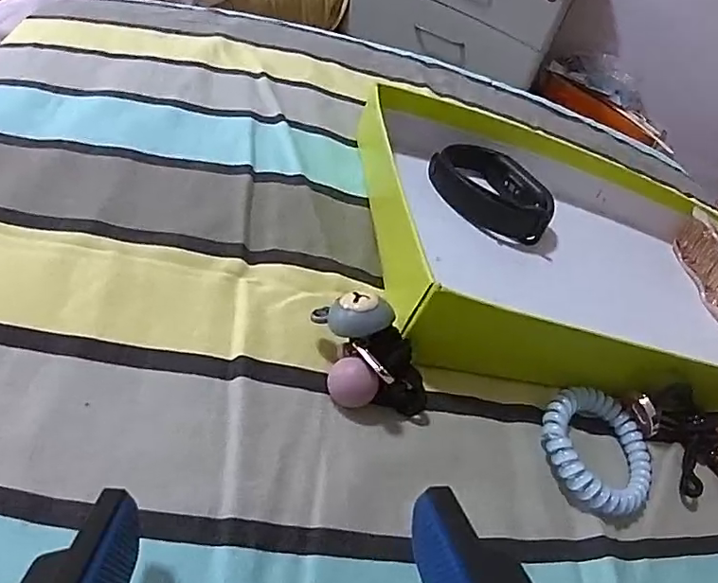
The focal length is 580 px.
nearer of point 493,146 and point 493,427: point 493,427
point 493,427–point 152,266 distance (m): 0.128
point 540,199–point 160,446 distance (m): 0.218
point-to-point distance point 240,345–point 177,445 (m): 0.041
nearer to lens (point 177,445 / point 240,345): point 177,445
